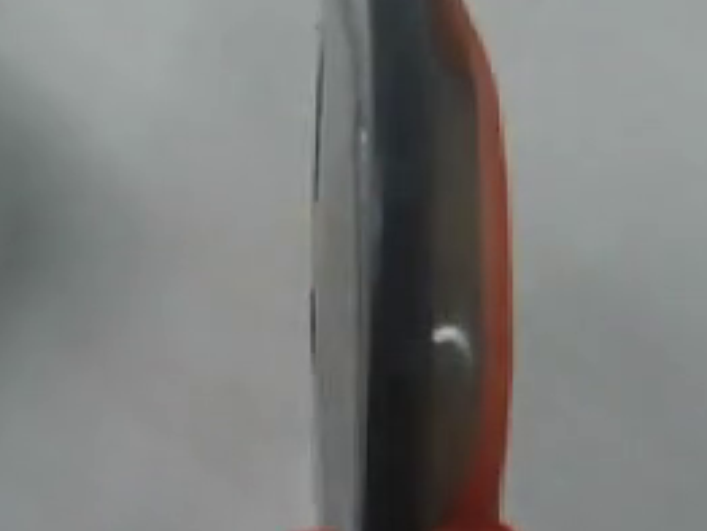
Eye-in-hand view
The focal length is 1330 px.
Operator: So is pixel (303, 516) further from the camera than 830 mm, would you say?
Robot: no
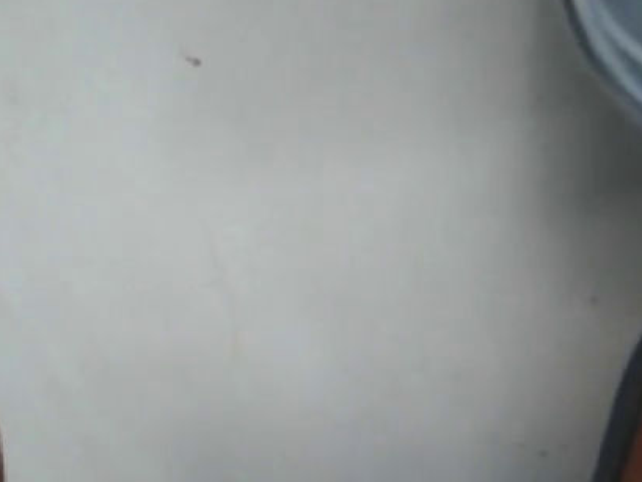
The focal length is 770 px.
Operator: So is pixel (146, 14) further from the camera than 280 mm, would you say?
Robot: no
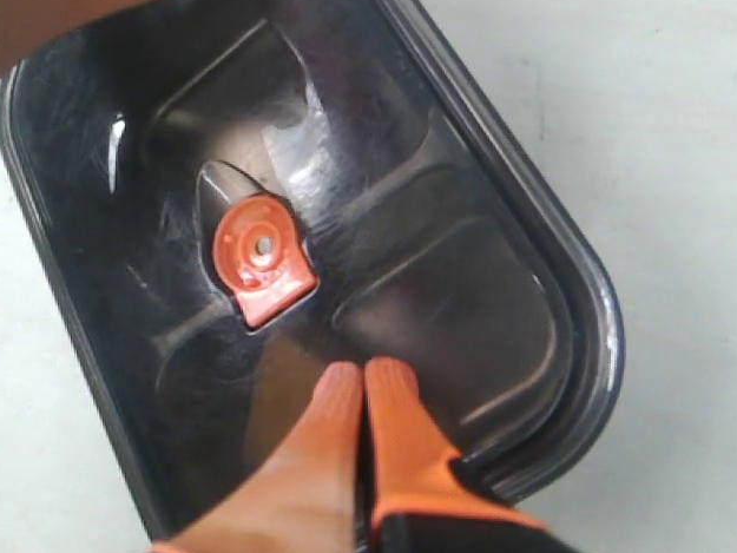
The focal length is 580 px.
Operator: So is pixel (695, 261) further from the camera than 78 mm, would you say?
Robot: yes
